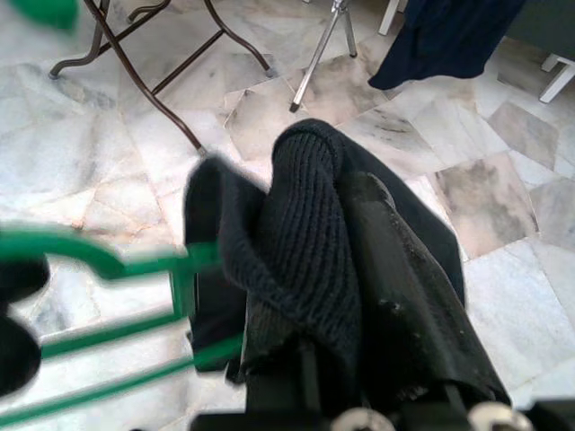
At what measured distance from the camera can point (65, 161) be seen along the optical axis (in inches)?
41.25

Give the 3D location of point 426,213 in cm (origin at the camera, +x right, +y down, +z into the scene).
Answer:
(4.9, 0.1, 12.8)

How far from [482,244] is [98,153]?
3.880 feet

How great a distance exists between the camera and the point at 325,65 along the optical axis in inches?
55.96

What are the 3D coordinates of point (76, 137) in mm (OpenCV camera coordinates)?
(-644, -222, 1091)

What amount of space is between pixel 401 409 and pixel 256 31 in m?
1.61

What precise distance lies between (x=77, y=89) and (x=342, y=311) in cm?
138.0

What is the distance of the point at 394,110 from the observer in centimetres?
133.8

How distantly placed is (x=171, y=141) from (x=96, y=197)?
0.28 metres

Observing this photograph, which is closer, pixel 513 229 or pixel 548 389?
pixel 548 389

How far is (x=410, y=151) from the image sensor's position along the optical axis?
48.77 inches

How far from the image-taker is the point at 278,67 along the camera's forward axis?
1.37 metres

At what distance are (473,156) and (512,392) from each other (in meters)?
0.75

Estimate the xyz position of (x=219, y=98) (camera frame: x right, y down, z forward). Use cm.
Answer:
(-23.6, -38.7, 123.9)

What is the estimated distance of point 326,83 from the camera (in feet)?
4.49

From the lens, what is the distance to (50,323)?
2.764 feet

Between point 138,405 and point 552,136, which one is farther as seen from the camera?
point 552,136

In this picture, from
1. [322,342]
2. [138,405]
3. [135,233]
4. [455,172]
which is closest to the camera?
[322,342]

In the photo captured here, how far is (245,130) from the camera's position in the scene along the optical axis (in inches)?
46.50

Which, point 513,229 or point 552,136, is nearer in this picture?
point 513,229

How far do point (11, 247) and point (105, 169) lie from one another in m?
1.08

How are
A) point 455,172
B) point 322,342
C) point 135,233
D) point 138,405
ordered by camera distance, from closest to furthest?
point 322,342
point 138,405
point 135,233
point 455,172

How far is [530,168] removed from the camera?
126.8 cm
